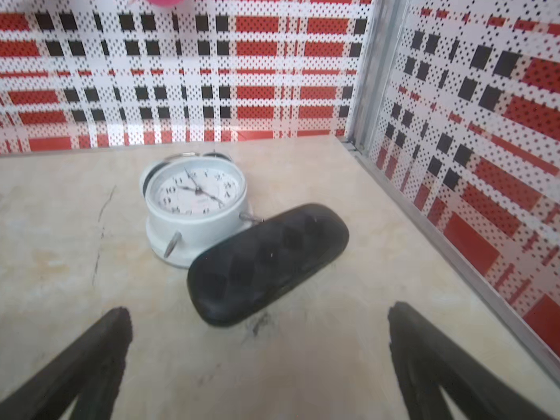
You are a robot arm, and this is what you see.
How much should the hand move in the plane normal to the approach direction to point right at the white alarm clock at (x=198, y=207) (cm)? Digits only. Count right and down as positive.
-5.9, 5.5
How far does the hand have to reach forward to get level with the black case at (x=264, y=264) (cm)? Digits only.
11.3
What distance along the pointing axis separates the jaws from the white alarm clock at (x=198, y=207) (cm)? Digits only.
16.0
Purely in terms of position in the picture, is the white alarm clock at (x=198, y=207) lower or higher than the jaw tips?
higher
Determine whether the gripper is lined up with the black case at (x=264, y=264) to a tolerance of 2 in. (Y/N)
N
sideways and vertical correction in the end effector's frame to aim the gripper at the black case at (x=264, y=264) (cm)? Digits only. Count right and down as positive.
0.6, 7.8
